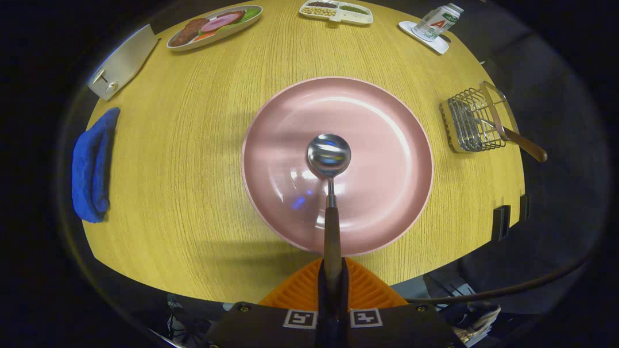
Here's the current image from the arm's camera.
(1) Let me know the depth of the spot at (221, 215). Tell me briefly.
Solution: Looks like 6.9 inches.
(2) Tell me the distance between the camera and the pink plate near (389, 203). Answer in a sentence.
Solution: It's 7.4 inches away.
(3) i need the depth for the spot at (279, 126)
Answer in a sentence.
Solution: Its depth is about 7.2 inches.
